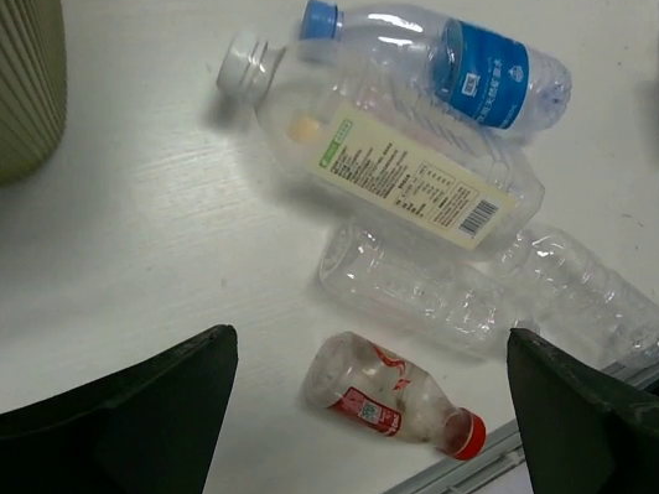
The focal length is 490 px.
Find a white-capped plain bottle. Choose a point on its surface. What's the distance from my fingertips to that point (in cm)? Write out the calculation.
Where the fingertips would meet: pixel (369, 338), depth: about 14.9 cm
White-capped plain bottle: pixel (342, 123), depth: about 29.1 cm
Ahead = object depth - fingertip depth = 29.1 - 14.9 = 14.2 cm
Right of the fingertips: about -2.1 cm
Down from the fingertips: about -11.3 cm
Total distance = sqrt(ahead^2 + right^2 + down^2) = sqrt(14.2^2 + (-2.1)^2 + (-11.3)^2) = 18.3 cm
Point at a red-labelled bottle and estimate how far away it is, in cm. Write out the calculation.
Location: (356, 378)
Edge pixels: (384, 435), (414, 364)
Size in pixels = sqrt((414 - 384)^2 + (435 - 364)^2) = 77 px
True size: about 5.6 cm
Depth = focal length * true size / size in pixels = 490 * 5.6 / 77 = 35.6 cm
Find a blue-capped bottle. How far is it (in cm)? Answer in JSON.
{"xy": [508, 86], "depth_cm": 38.6}
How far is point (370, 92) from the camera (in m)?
0.309
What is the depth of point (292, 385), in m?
0.364
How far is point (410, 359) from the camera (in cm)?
40.7
